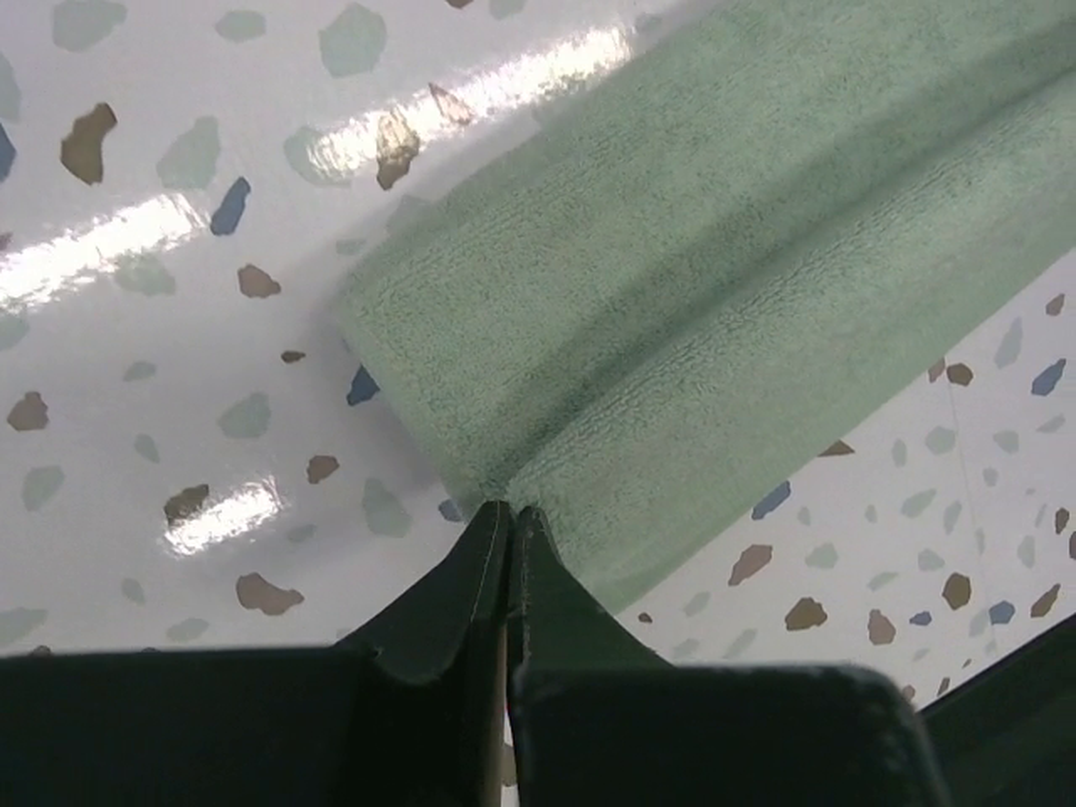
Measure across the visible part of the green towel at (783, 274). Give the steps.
Physical size: about 13.6 cm
Edges: (626, 67), (882, 403)
Apparent size = sqrt((882 - 626)^2 + (403 - 67)^2) = 422 px
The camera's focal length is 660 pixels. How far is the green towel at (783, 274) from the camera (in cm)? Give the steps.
Depth = focal length * physical size / apparent size = 660 * 13.6 / 422 = 21.3 cm
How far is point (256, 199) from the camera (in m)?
0.17
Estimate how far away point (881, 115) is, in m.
0.20
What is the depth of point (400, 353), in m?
0.18
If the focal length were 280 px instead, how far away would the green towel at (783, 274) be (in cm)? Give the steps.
Depth = focal length * physical size / apparent size = 280 * 13.6 / 422 = 9.0 cm
